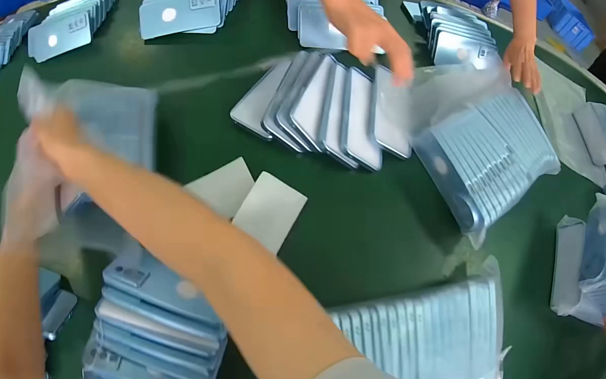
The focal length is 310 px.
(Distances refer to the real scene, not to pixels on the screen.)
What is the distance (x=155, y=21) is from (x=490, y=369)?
796 millimetres

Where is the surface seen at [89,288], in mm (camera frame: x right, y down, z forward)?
(-316, 140, 366)

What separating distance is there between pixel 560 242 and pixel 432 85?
1.325 feet

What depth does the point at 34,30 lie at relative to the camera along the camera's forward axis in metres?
0.459

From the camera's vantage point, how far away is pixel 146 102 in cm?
40.1

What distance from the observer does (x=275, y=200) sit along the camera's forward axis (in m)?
0.402

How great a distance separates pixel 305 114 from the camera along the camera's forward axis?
0.415m

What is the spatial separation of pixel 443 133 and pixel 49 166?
51.8 cm

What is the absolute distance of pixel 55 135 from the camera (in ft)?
0.934

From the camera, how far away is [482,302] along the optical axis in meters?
0.339

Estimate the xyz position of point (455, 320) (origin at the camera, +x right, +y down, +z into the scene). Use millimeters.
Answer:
(193, 155, 328)

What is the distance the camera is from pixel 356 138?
43.8 centimetres

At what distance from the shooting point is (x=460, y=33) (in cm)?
53.9

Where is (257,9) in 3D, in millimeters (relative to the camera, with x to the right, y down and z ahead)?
(-86, -382, 576)

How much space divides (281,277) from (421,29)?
66.5 cm

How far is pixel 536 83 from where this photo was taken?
46.2 cm
